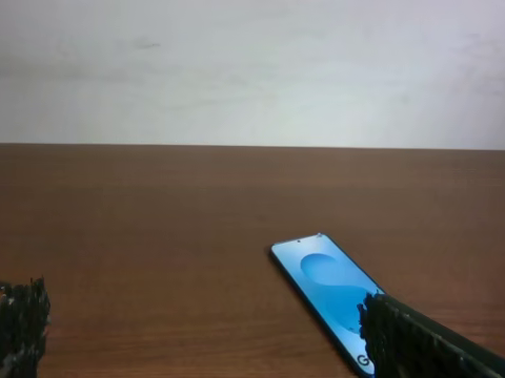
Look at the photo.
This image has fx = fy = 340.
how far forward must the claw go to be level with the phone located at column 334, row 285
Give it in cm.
18.4 cm
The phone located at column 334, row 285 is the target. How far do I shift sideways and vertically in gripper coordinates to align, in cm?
11.8 cm right; 15.6 cm down
